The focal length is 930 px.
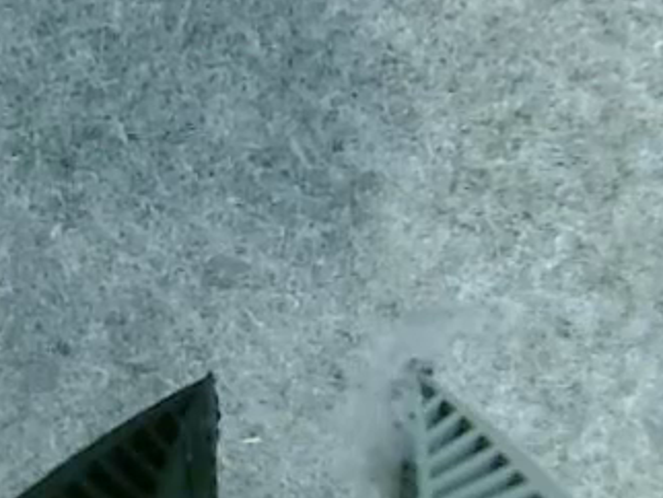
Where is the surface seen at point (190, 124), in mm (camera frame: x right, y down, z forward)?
(-25, -22, 162)

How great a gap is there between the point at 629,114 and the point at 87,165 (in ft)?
0.305

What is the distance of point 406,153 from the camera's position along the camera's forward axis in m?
0.162

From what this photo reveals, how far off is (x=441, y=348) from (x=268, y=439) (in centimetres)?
3.4

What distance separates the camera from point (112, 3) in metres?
0.162

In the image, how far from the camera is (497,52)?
0.533ft

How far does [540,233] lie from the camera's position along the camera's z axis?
162mm

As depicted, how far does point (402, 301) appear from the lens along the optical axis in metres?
0.162

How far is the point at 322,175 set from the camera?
0.162m

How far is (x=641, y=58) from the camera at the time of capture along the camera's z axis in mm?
163

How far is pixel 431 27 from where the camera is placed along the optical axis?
162 millimetres

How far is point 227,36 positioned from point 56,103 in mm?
33

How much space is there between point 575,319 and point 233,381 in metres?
0.059

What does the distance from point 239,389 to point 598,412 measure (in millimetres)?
61

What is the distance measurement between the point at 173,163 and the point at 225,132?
1.1 centimetres

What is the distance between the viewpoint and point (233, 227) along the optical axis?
0.532 feet

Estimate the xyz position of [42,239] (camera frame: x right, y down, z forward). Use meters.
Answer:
(-0.052, -0.002, 0.163)

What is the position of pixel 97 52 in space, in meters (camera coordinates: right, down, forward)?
(-0.041, -0.035, 0.162)
